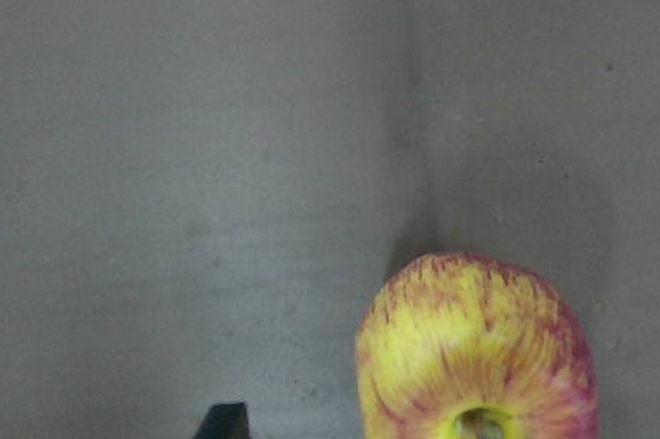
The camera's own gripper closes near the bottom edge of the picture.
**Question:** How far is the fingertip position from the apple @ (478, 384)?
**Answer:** approx. 0.4 inches

